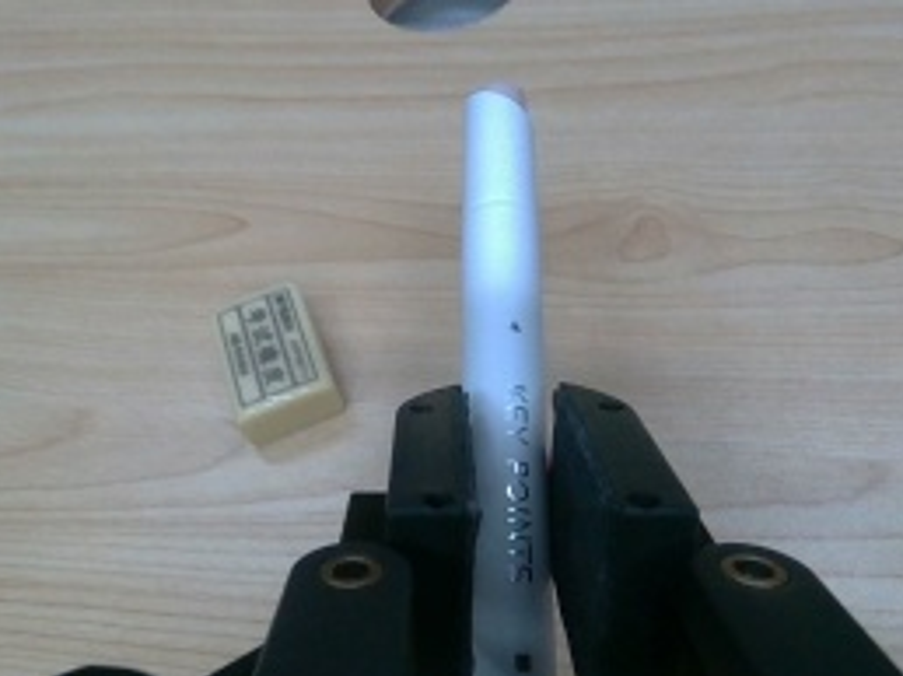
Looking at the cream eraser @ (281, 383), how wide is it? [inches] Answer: 0.8
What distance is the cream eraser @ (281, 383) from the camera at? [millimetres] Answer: 164
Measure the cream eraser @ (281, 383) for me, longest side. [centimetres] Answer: 3.3
